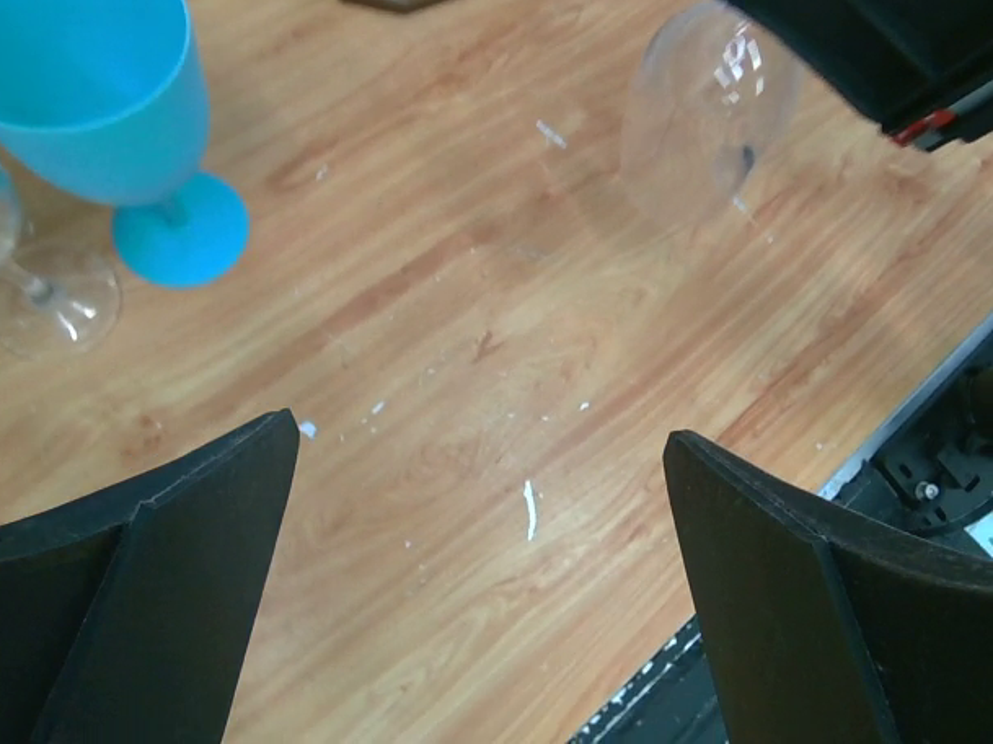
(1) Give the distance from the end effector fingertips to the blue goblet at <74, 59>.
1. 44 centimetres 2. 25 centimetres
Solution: 2
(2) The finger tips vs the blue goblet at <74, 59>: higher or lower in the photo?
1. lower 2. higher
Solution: 1
